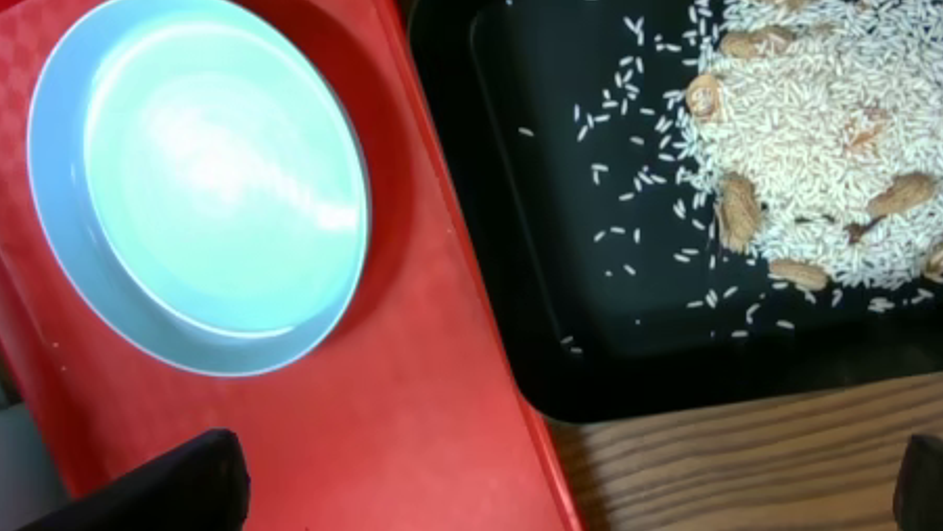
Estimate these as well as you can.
**Check whether the light blue bowl at <197, 176> measures more than 80 mm from side to side. Return JSON.**
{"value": true}

**Depth reading at the red tray at <412, 500> in mm? Return JSON.**
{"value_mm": 355}

**depth from camera for the light blue bowl at <197, 176>
Give it in mm. Return JSON.**
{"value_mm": 334}

